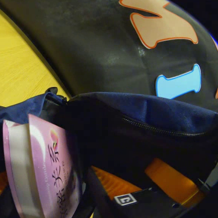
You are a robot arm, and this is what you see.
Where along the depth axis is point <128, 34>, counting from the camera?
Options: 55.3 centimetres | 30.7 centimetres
30.7 centimetres
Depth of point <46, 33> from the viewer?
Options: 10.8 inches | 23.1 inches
10.8 inches
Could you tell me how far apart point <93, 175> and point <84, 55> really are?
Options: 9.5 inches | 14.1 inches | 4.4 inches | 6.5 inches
14.1 inches
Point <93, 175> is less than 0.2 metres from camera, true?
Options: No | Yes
Yes
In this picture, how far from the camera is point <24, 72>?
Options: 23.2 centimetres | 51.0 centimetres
23.2 centimetres
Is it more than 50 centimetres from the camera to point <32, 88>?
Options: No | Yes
No
